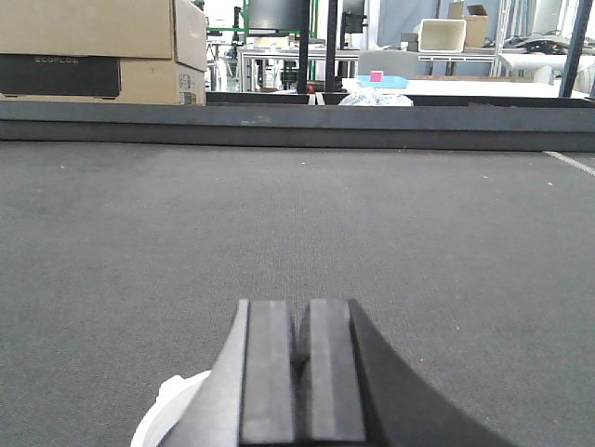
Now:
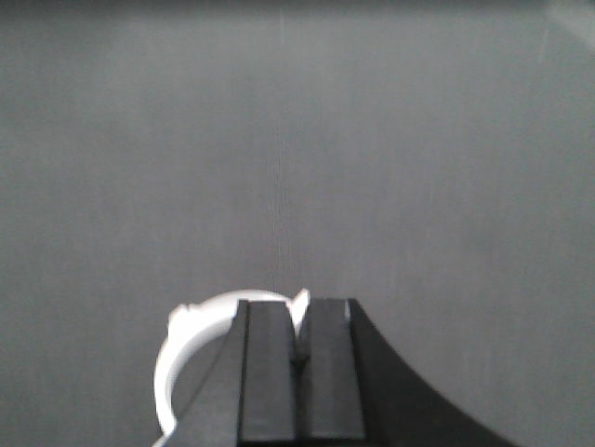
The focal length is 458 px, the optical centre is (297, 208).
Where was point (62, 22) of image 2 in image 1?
[105, 150]
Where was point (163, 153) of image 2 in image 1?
[176, 235]
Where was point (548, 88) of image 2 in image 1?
[561, 205]
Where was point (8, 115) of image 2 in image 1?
[35, 204]
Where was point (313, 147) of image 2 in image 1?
[327, 237]
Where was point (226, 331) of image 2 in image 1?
hidden
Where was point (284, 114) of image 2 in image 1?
[299, 212]
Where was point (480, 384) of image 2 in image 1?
out of view
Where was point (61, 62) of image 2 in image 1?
[96, 173]
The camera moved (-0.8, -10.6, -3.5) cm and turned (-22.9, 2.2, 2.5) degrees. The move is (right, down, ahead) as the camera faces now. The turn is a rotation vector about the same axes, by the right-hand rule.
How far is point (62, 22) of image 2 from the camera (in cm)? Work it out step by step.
Same point in image 1: (105, 150)
Lens distortion: small
Corrected for the turn = (105, 150) rotated by (22.9, -2.2, -2.5) degrees = (47, -50)
Parallax in y = -50 - 22 = -72 px
Pixels from centre = -50 - 208 = -258 px
Depth = (focal length · move down - pixels from centre · move ahead) / parallax = (458 · (-10.6) - (-258) · (-3.5)) / (-72) = (-4854.8 - 903) / (-72) = -5757.8 / (-72) = 80.0 cm
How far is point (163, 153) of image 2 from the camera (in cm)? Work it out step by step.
Same point in image 1: (176, 235)
Lens distortion: small
Corrected for the turn = (176, 235) rotated by (22.9, -2.2, -2.5) degrees = (146, 51)
Parallax in y = 51 - 153 = -102 px
Pixels from centre = 51 - 208 = -157 px
Depth = (focal length · move down - pixels from centre · move ahead) / parallax = (458 · (-10.6) - (-157) · (-3.5)) / (-102) = (-4854.8 - 549.5) / (-102) = -5404.3 / (-102) = 53.0 cm
